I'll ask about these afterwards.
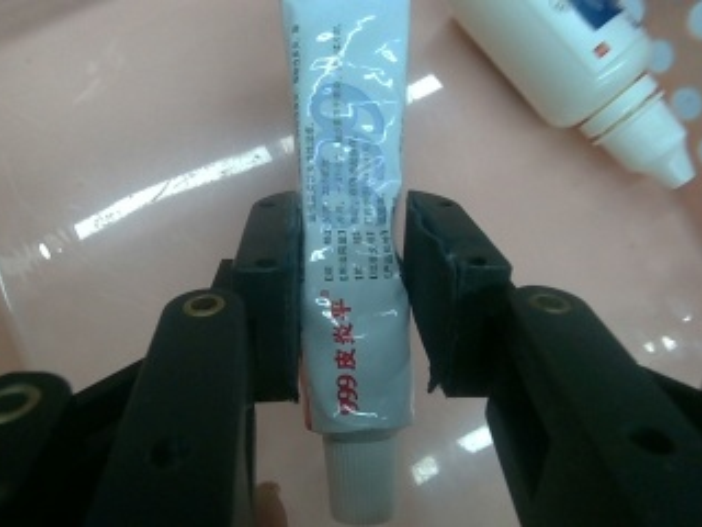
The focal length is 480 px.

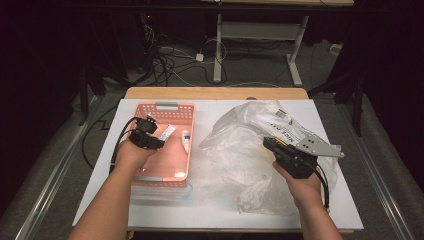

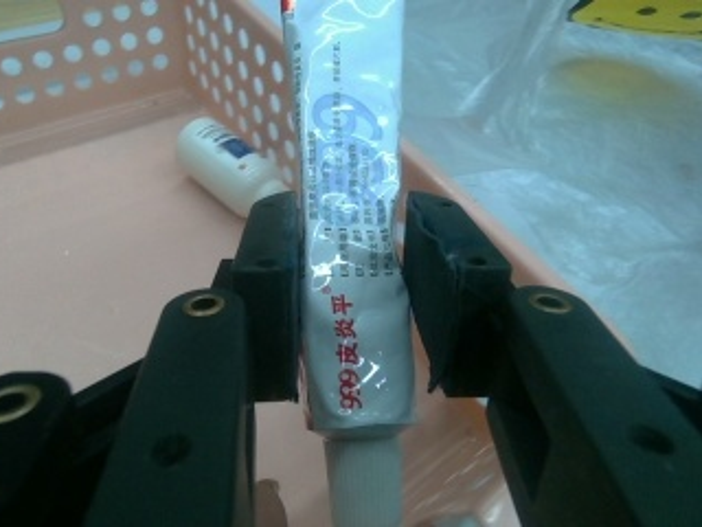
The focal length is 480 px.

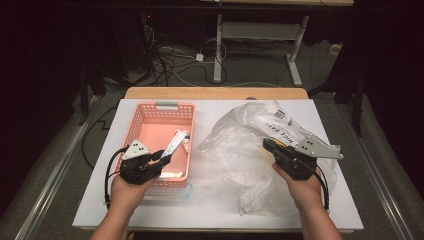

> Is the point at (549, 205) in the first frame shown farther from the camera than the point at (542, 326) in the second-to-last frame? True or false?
True.
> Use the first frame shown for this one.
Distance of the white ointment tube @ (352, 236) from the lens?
0.097 m.
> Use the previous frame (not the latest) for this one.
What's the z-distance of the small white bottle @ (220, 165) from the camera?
0.223 m.
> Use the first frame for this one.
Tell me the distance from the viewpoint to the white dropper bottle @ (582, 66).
0.124 m.
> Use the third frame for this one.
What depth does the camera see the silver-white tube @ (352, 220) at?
0.099 m.
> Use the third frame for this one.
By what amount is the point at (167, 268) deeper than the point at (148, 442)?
0.165 m.
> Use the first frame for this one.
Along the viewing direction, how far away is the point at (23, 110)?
0.138 m.
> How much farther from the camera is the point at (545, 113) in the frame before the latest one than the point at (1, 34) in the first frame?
0.192 m.
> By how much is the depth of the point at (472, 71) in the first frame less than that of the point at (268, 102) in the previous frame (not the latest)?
0.070 m.
